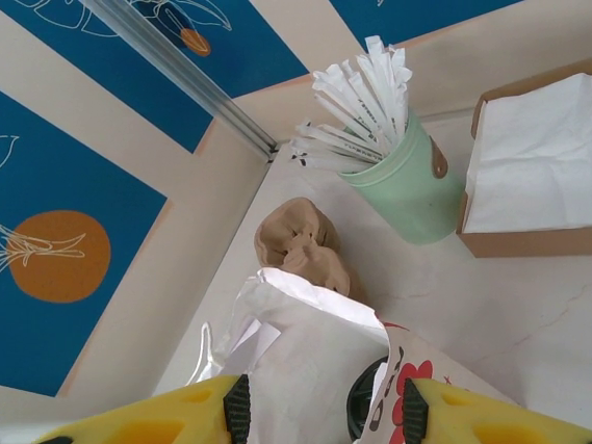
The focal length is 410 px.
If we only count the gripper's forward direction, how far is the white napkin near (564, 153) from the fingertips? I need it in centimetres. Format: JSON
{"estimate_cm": 35.3}

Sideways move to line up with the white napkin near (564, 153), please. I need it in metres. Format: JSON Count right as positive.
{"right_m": 0.247}

